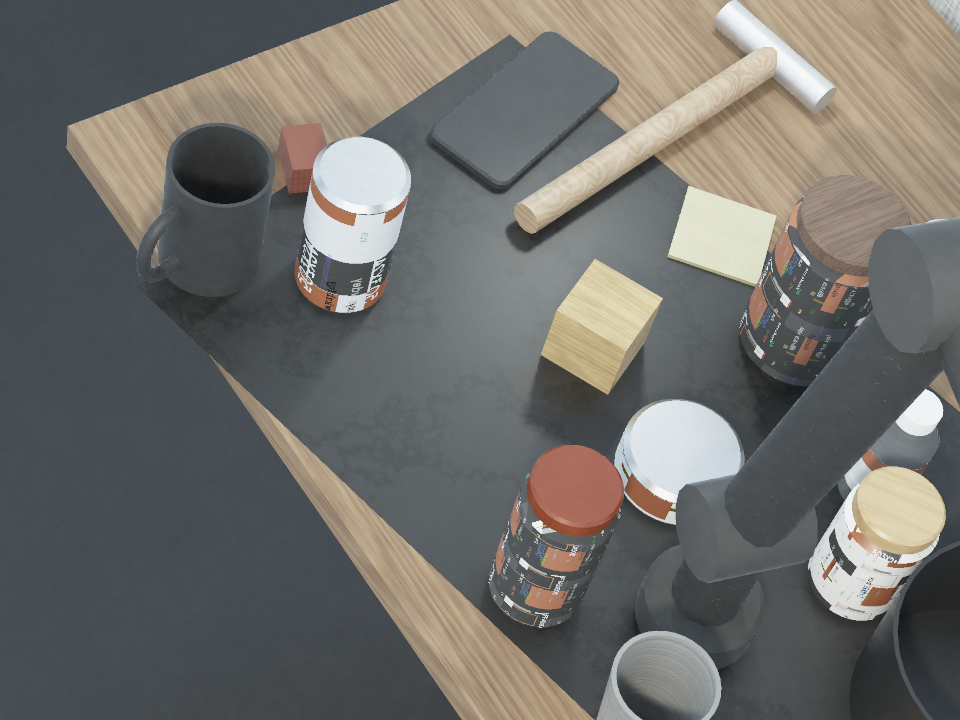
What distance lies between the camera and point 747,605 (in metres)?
1.44

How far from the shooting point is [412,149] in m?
1.65

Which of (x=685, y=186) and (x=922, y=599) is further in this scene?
(x=685, y=186)

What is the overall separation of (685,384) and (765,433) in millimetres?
66

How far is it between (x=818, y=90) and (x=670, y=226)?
0.18m

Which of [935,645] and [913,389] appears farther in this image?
[935,645]

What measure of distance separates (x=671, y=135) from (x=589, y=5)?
15.4 centimetres

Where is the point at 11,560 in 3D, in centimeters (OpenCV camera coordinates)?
(-49.2, 21.0, 231.9)

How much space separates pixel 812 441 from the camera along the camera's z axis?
3.971 feet

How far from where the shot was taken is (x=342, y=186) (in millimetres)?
1458

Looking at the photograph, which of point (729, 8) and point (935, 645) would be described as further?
point (729, 8)

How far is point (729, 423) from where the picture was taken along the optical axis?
1.56 m

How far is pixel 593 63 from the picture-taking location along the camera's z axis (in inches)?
67.56

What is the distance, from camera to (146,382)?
8.107 ft

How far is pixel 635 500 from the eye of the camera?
1495mm

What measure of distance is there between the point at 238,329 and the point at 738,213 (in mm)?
396

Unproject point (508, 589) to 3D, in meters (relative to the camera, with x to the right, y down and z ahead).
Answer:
(0.018, 0.147, 1.413)
